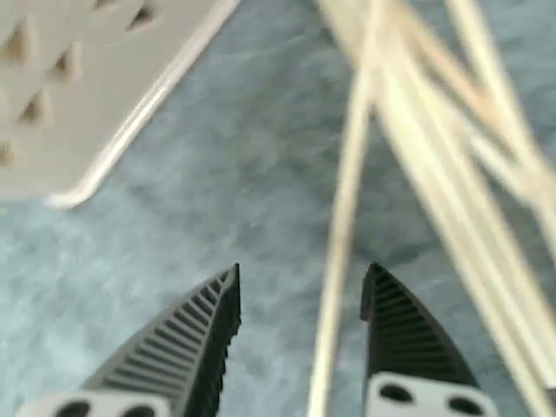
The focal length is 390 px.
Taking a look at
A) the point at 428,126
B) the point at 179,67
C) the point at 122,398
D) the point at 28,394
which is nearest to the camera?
the point at 122,398

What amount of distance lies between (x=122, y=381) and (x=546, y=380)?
0.137m

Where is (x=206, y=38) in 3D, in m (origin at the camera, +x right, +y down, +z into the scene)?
(-0.027, -0.065, 0.149)

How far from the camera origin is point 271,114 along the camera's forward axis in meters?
0.147

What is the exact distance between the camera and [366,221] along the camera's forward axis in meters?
0.143

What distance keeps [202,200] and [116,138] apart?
42 millimetres

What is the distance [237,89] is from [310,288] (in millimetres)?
81

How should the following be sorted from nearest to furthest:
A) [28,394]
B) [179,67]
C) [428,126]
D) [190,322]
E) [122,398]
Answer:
[122,398]
[190,322]
[428,126]
[179,67]
[28,394]

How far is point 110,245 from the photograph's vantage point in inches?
6.56

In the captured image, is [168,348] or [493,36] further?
[493,36]

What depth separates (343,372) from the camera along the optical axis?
0.490 ft

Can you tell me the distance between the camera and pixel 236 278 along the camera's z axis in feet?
0.380

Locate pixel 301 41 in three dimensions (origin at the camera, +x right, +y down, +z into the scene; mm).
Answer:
(9, -61, 143)

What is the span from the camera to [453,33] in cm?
13.3

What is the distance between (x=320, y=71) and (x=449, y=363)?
0.104 metres

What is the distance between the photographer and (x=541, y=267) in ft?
0.435

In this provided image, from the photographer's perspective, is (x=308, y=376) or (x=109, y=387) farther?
(x=308, y=376)

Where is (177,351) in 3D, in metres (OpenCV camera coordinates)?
(-0.022, 0.031, 0.087)

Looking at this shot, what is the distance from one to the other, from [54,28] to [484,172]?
135 mm

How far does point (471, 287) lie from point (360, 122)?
0.227 feet

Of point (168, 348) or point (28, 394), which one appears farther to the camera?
point (28, 394)

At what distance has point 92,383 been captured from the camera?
0.255 ft

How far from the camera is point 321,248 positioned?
14.7 centimetres
